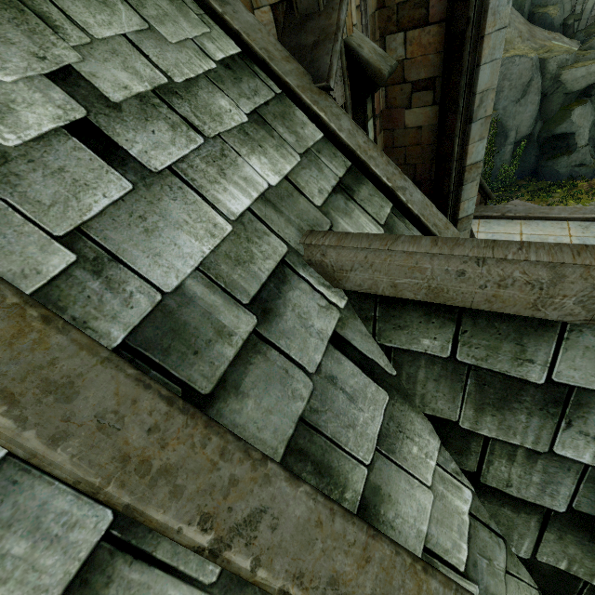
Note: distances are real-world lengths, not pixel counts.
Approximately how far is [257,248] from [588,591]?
14.7ft

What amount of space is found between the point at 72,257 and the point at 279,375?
5.36 ft

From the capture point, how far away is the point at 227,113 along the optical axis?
10.1ft

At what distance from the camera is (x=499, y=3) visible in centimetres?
504

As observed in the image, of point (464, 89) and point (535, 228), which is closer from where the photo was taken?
point (464, 89)

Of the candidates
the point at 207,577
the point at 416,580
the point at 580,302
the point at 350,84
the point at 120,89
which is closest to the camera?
the point at 207,577

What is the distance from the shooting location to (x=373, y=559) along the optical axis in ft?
6.91

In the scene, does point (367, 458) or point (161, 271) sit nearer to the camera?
point (161, 271)

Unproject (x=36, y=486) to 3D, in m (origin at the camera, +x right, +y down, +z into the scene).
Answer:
(-1.30, 0.95, 1.49)

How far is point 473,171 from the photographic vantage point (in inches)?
276

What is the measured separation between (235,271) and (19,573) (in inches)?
78.8

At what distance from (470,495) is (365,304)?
2197 mm

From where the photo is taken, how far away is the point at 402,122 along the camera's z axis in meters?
7.20

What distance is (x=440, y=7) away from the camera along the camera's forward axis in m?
5.60

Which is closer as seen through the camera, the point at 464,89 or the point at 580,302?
the point at 580,302

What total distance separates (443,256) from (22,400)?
280cm

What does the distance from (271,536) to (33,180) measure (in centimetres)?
273

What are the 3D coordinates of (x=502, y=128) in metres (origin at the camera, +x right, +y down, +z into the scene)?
(14.14, -11.64, 20.52)

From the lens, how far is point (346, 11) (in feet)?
12.8

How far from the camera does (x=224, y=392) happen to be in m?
2.11

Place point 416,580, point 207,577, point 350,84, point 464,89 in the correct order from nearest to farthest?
point 207,577, point 416,580, point 350,84, point 464,89

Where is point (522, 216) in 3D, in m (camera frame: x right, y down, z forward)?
(8.00, -2.89, 10.55)

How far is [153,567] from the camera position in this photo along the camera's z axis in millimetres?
1605
